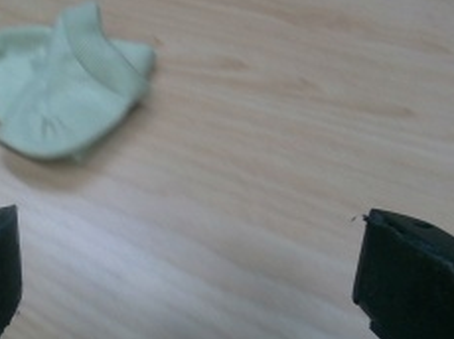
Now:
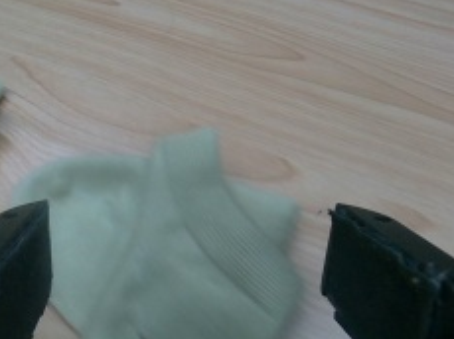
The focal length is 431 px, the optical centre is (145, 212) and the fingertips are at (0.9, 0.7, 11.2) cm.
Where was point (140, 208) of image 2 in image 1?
[48, 51]
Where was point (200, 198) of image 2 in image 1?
[85, 38]
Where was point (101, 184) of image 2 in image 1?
[26, 46]
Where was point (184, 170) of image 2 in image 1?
[76, 25]
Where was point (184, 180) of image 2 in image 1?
[75, 30]
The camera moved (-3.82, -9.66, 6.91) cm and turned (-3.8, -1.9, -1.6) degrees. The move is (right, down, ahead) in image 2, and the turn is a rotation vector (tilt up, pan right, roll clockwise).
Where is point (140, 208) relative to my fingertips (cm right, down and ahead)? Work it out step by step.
In image 1: (48, 51)
Lens distortion: small
Without the rotation = (48, 51) rotated by (3.8, 1.9, 1.6) degrees = (65, 16)
Parallax in y = 16 - 208 = -192 px
Pixels from centre = 16 - 212 = -196 px
Depth = (focal length × move down - pixels from centre × move ahead) / parallax = (431 × (-9.66) - (-196) × 6.91) / (-192) = (-4163.46 - (-1354.36)) / (-192) = -2809.1 / (-192) = 14.6 cm
Right of the camera = (x - centre x) × depth / focal length = (140 - 145) × 14.6 / 431 = -0.2 cm
Down from the camera = (y - centre y) × depth / focal length = (208 - 212) × 14.6 / 431 = -0.1 cm
From the fingertips = (right, down, depth) - fingertips = (-0.2, -0.1, 14.6) - (0.9, 0.7, 11.2) = (-1.1, -0.8, 3.4) cm
Between the fingers? no
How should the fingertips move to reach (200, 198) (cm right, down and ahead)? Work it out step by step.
In image 1: (85, 38)
Lens distortion: small
Without the rotation = (85, 38) rotated by (3.8, 1.9, 1.6) degrees = (103, 3)
Parallax in y = 3 - 198 = -195 px
Pixels from centre = 3 - 212 = -209 px
Depth = (focal length × move down - pixels from centre × move ahead) / parallax = (431 × (-9.66) - (-209) × 6.91) / (-195) = (-4163.46 - (-1444.19)) / (-195) = -2719.27 / (-195) = 13.9 cm
Right of the camera = (x - centre x) × depth / focal length = (200 - 145) × 13.9 / 431 = 1.8 cm
Down from the camera = (y - centre y) × depth / focal length = (198 - 212) × 13.9 / 431 = -0.5 cm
From the fingertips = (right, down, depth) - fingertips = (1.8, -0.5, 13.9) - (0.9, 0.7, 11.2) = (0.9, -1.2, 2.7) cm
Between the fingers? no
